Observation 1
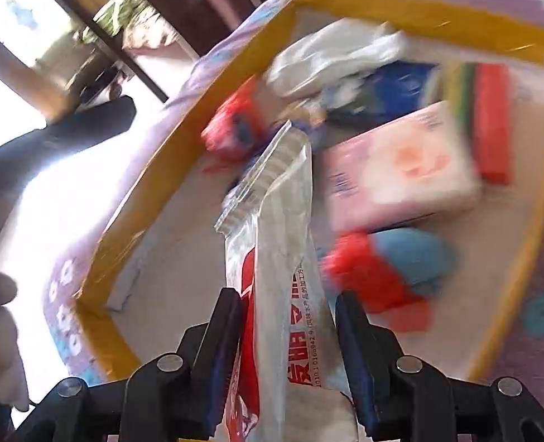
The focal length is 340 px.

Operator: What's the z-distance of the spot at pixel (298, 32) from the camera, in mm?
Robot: approx. 264 mm
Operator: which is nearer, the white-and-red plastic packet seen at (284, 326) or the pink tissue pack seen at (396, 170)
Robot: the white-and-red plastic packet
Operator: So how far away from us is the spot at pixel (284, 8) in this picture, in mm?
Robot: approx. 255 mm
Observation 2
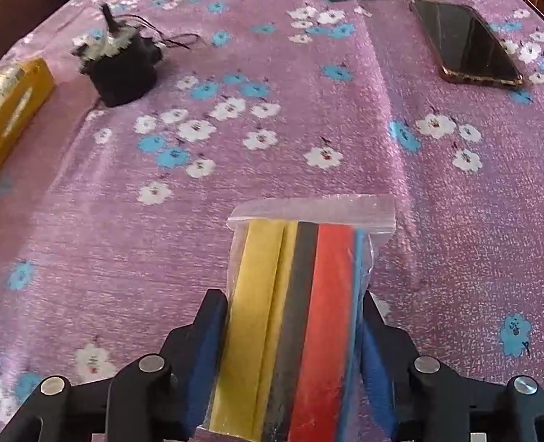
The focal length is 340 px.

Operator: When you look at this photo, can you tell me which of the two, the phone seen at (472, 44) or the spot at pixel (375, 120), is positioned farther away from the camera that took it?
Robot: the phone seen at (472, 44)
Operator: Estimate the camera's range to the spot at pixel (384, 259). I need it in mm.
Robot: approx. 156 mm
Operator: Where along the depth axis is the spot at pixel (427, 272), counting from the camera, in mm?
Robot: approx. 148 mm
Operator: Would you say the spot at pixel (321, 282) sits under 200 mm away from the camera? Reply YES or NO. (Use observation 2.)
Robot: YES
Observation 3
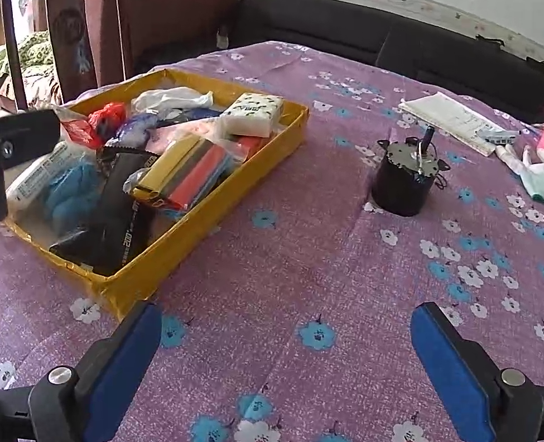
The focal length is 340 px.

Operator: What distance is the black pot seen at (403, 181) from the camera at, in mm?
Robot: approx. 304 mm
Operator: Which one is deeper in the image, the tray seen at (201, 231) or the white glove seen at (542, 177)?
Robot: the white glove
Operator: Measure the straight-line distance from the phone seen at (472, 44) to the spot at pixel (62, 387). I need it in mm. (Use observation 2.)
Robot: approx. 356 mm
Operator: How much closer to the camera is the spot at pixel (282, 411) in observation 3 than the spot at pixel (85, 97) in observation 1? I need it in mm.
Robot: 2270 mm
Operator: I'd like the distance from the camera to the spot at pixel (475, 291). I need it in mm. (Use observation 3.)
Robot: approx. 255 mm
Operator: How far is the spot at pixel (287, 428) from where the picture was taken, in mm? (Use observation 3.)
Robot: approx. 165 mm
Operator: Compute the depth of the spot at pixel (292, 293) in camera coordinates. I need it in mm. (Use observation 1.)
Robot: approx. 104 mm
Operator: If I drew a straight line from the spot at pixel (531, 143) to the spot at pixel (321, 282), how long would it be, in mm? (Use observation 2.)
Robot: approx. 189 mm
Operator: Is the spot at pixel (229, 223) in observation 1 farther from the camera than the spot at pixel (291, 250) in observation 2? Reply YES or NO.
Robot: YES
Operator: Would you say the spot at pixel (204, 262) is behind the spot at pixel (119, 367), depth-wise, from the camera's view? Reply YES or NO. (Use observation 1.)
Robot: YES
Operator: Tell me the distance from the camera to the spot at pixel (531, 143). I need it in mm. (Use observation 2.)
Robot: approx. 180 mm
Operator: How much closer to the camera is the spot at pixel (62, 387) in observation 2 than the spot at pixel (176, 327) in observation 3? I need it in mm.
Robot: 140 mm
